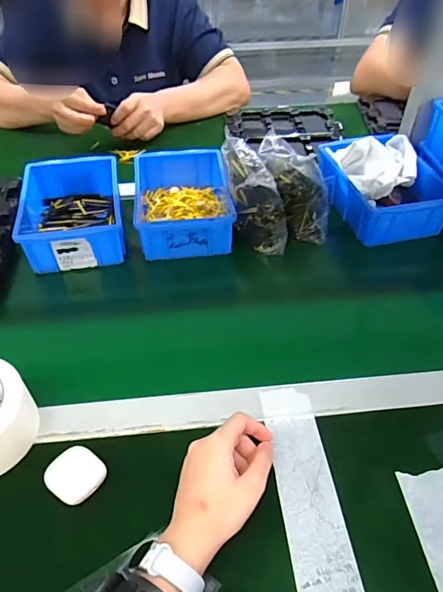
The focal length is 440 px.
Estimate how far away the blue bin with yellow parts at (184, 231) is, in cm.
66.6
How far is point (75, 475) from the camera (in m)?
0.386
